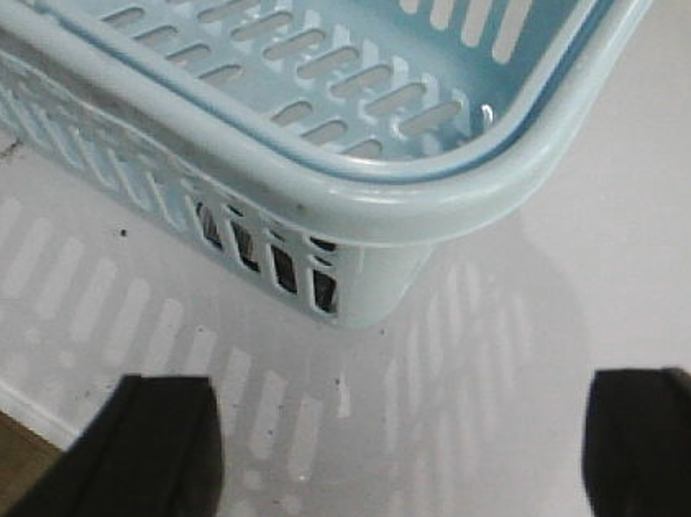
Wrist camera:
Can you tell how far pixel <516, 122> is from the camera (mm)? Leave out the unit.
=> 213
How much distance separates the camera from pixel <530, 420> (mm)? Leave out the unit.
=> 368
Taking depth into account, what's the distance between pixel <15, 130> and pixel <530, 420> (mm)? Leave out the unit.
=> 278
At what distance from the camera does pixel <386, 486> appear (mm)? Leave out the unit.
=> 353
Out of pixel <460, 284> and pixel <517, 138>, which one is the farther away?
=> pixel <460, 284>
